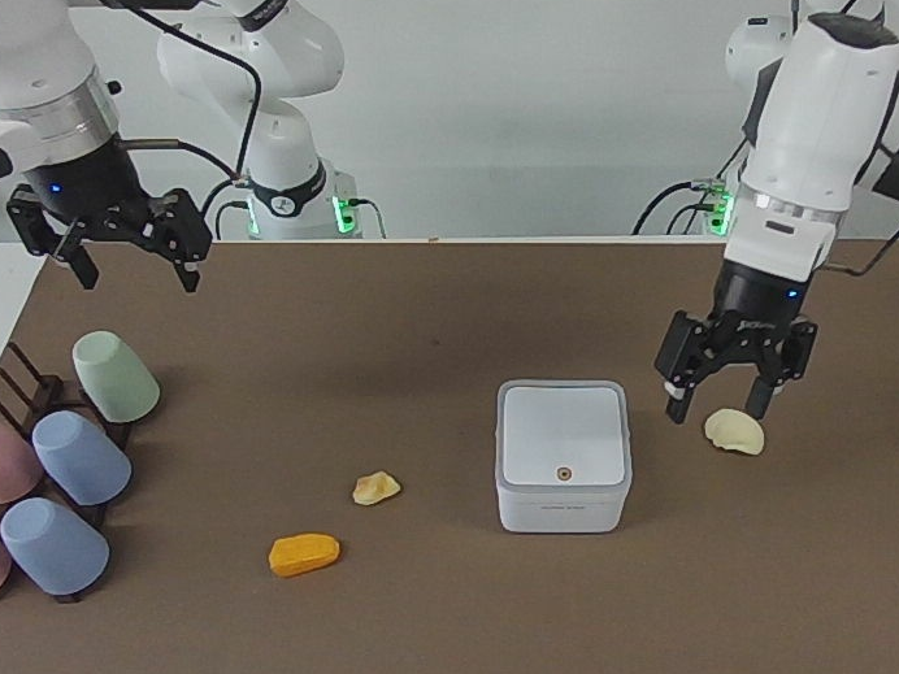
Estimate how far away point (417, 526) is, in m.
0.957
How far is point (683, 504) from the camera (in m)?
0.986
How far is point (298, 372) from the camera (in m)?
1.090
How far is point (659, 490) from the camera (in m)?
0.994
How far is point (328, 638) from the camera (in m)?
0.876
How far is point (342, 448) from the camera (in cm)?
101.8
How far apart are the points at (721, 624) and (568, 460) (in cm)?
25.5
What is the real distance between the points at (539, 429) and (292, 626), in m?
0.350
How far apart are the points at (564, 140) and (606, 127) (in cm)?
10.0
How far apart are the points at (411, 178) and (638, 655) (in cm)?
139.4
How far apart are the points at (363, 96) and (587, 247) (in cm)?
79.7
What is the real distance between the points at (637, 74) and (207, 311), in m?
1.064
